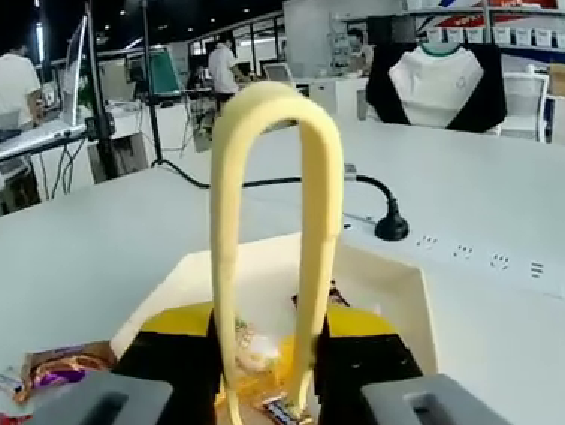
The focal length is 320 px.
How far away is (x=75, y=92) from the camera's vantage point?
0.520m

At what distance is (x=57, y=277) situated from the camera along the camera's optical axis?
0.928 ft

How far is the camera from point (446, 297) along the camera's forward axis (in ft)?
0.759

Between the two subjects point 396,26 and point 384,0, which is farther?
point 384,0

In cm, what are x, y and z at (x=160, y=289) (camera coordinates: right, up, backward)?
(-9.2, -6.1, -22.4)

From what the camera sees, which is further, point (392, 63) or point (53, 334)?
point (392, 63)

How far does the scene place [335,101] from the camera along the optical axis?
314.4 centimetres

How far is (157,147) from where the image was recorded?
1.757 metres

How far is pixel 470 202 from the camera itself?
1.220 ft

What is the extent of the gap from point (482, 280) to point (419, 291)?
0.290 feet

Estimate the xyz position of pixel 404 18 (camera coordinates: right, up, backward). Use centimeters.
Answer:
(150.7, 224.8, -304.0)

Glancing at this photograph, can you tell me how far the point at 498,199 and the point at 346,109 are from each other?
3154mm

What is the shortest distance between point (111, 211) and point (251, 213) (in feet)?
0.751

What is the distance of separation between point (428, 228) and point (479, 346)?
0.175 meters

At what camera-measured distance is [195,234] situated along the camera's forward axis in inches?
14.57

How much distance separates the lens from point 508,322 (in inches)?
7.35

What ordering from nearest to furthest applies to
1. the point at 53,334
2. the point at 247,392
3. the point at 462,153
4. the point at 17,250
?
the point at 247,392, the point at 53,334, the point at 17,250, the point at 462,153

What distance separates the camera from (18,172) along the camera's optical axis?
176.3 centimetres

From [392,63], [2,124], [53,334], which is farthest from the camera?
[2,124]

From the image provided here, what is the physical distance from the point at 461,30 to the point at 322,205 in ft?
16.339

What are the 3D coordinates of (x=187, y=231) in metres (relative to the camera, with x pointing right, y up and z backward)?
(-0.117, -0.025, -0.381)

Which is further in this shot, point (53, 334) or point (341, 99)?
point (341, 99)

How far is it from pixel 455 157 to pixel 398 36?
3.355 meters
